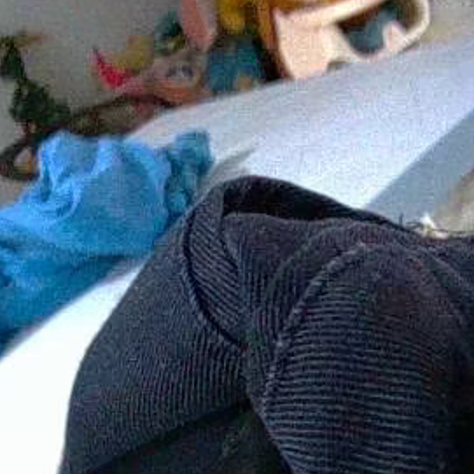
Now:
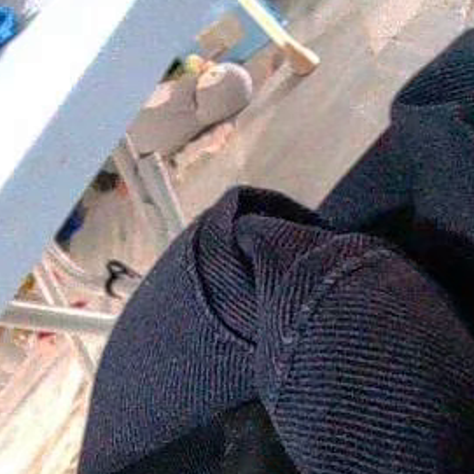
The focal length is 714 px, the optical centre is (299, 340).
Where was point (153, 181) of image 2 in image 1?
hidden
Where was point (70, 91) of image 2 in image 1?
hidden
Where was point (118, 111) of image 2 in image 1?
hidden
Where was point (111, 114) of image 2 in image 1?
hidden
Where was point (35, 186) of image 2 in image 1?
hidden
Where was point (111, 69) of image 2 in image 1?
hidden
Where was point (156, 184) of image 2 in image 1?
hidden
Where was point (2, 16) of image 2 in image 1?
hidden
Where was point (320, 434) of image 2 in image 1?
on the gripper
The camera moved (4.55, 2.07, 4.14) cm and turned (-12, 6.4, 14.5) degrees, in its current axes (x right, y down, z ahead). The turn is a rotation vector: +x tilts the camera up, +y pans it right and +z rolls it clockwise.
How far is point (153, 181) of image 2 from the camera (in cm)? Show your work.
Same point in image 1: hidden, so can't triangulate
Depth ≈ 81.1 cm
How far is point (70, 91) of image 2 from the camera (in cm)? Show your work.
Same point in image 1: hidden, so can't triangulate
Depth ≈ 41.3 cm
